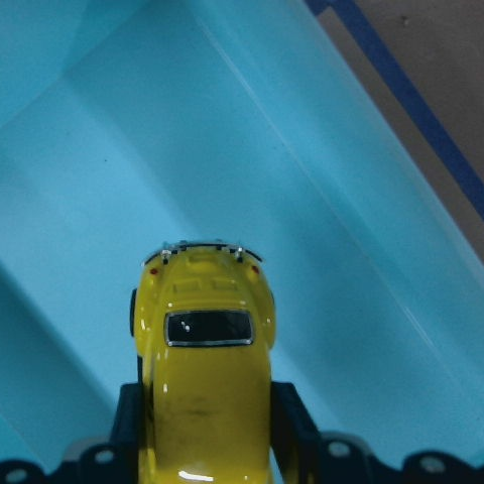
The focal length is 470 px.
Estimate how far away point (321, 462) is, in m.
0.107
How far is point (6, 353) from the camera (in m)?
0.266
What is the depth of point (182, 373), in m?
0.139
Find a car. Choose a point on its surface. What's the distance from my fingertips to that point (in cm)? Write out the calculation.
Where the fingertips would meet: at (207, 414), depth ≈ 16.0 cm
Car: at (204, 323), depth ≈ 14.2 cm
Ahead = object depth − fingertip depth = 14.2 − 16.0 = -1.8 cm
Right of the fingertips ≈ -0.2 cm
Down from the fingertips ≈ -3.4 cm
Total distance = √(ahead² + right² + down²) = √((-1.8)² + (-0.2)² + (-3.4)²) = 3.9 cm
